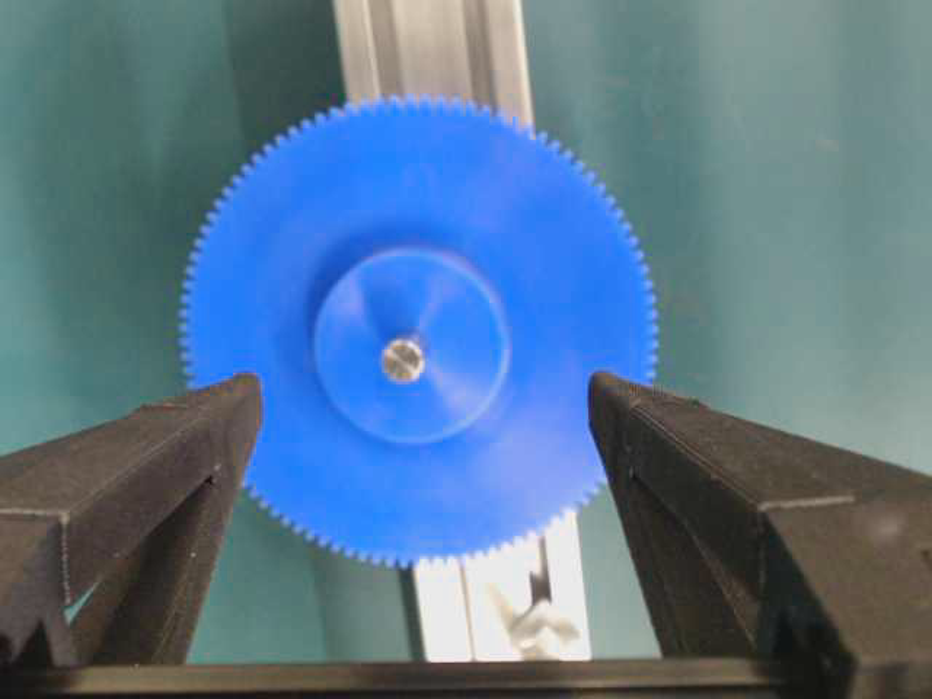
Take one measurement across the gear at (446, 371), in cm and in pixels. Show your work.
Actual size ≈ 14.9 cm
Edges: (308, 122), (535, 530)
Size in the image = √((535 − 308)² + (530 − 122)²) = 467 px
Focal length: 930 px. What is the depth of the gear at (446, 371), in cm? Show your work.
Depth = focal length × actual size / size in the image = 930 × 14.9 / 467 = 29.7 cm
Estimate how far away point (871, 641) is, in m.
0.083
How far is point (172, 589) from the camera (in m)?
0.131
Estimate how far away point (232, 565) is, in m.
0.366
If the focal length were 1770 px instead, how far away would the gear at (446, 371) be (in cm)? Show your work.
Depth = focal length × actual size / size in the image = 1770 × 14.9 / 467 = 56.5 cm
